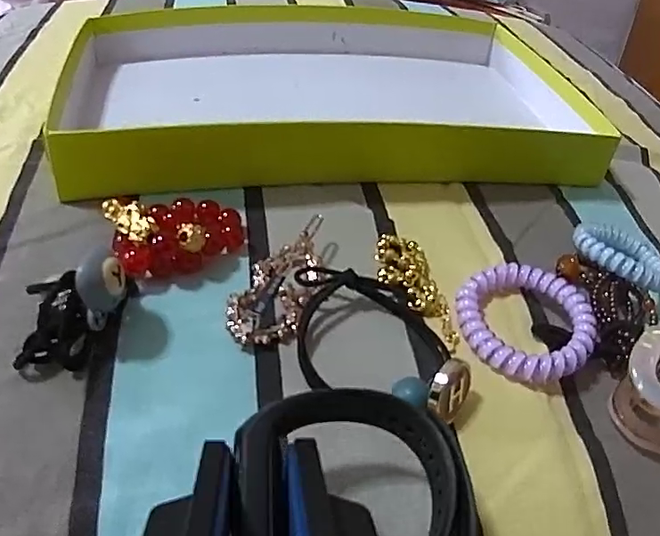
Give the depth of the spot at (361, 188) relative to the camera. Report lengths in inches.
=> 9.6 in
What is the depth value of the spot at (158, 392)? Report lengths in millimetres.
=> 155 mm
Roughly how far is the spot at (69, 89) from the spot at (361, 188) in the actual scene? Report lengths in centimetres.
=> 15.3 cm
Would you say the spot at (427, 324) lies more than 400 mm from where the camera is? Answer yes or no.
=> no
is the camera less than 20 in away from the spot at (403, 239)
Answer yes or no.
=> yes
